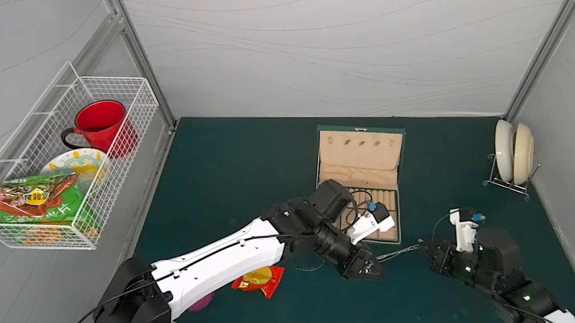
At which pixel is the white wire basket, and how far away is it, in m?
(52, 182), 0.566 m
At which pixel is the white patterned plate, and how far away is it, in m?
(89, 165), 0.684 m
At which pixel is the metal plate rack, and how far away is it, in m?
(494, 179), 1.043 m
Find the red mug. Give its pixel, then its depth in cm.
(101, 124), 67.1 cm
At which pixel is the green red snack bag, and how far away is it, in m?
(53, 198), 0.550 m
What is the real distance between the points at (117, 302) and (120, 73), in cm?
74.3
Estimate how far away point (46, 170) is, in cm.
64.3
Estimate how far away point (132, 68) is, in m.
1.052
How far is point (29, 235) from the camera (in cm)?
57.1
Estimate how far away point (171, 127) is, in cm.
124.9
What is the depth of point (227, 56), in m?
1.062
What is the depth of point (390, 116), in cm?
126.9
